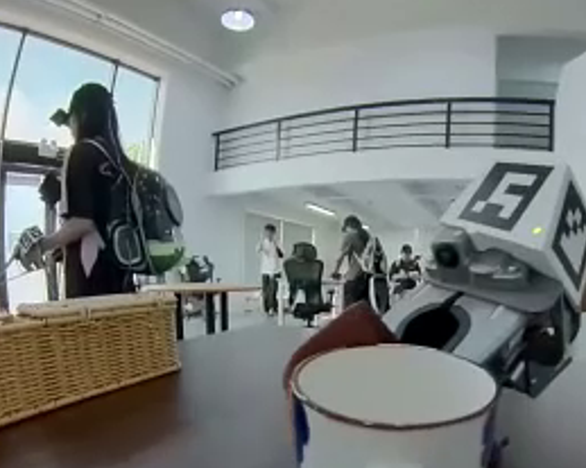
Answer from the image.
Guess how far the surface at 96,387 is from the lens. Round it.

Around 1 ft.

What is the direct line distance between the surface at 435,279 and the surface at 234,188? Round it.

22 ft or so.

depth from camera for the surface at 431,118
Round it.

16 ft, roughly.

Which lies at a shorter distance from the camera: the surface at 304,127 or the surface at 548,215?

That's the surface at 548,215.

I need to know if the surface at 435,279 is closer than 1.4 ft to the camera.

yes

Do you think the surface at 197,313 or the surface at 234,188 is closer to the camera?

The surface at 197,313, I think.

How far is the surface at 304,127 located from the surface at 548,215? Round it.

Looks like 20 ft.

